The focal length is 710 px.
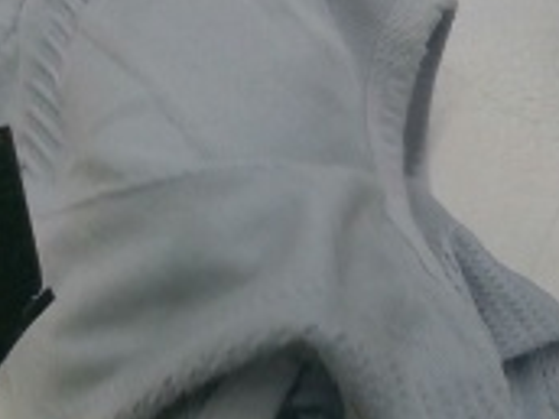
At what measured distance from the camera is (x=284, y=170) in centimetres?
15.0

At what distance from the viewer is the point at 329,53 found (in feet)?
0.639

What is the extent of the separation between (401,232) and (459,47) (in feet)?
0.480

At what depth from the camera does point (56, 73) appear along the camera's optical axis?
0.644 feet

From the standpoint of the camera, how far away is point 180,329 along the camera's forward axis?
0.468 feet

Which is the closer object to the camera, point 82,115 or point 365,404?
point 365,404

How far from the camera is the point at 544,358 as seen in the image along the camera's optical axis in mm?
203

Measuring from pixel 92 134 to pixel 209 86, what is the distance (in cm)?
2.9

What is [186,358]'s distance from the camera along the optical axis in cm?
13.6

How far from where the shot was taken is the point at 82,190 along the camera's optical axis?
15.8 centimetres

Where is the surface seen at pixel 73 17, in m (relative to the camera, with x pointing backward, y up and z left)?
(-0.200, 0.053, 0.056)

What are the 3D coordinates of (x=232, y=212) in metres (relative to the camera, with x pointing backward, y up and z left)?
(-0.144, -0.001, 0.009)

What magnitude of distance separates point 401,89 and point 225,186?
7.7cm

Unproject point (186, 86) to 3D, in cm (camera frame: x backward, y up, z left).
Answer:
(-16.6, 2.9, 2.1)

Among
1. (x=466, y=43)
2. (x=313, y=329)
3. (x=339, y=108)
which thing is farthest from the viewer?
(x=466, y=43)

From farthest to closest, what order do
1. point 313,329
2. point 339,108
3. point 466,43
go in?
point 466,43 → point 339,108 → point 313,329

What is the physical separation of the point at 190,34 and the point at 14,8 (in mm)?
70

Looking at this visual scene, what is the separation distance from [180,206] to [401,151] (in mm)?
82

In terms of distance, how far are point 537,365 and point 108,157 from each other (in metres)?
0.136

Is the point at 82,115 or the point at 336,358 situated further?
the point at 82,115

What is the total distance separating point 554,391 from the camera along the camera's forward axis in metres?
0.205

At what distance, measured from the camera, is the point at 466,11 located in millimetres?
310
